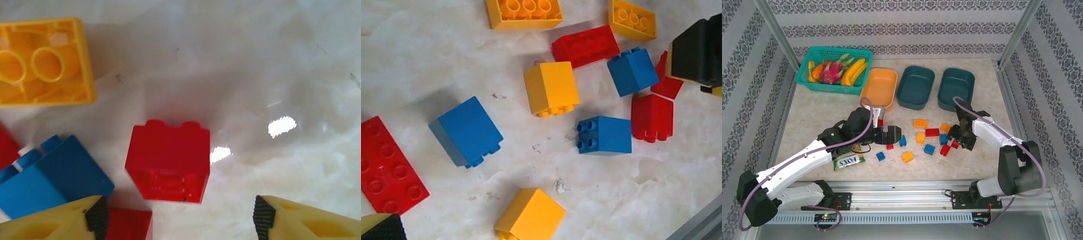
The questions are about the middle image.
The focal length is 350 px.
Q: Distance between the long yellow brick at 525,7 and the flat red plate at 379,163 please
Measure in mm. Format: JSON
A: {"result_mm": 178}
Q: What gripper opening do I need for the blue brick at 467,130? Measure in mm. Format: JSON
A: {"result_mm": 39}
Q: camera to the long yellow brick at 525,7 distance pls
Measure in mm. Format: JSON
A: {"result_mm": 317}
